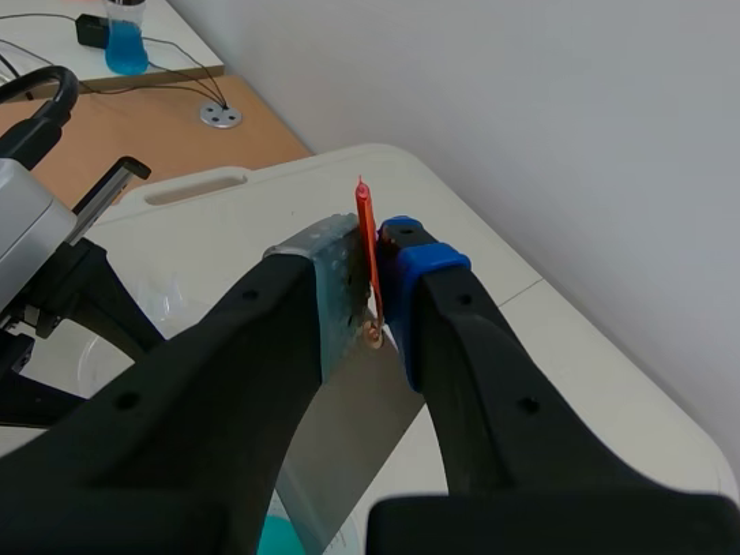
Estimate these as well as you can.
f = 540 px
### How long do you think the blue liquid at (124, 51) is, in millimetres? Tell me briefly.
93 mm or so.

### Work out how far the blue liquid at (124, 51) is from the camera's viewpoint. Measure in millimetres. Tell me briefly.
Close to 952 mm.

